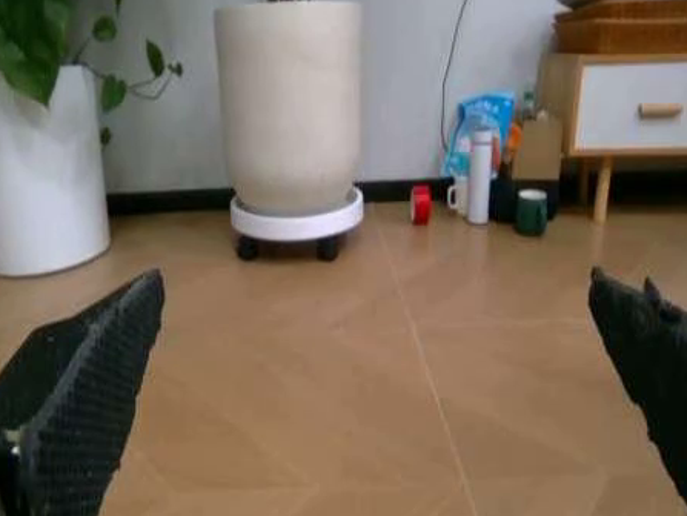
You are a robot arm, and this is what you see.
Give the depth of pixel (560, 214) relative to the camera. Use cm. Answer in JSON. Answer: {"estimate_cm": 163.1}
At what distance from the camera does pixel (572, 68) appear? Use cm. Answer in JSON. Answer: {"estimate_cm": 148.6}
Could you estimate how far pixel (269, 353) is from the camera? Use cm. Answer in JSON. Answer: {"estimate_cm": 97.1}
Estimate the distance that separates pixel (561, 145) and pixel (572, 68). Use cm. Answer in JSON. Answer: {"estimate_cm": 16.7}
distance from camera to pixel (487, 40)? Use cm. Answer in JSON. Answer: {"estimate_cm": 171.3}
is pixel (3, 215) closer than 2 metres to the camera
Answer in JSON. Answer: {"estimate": true}
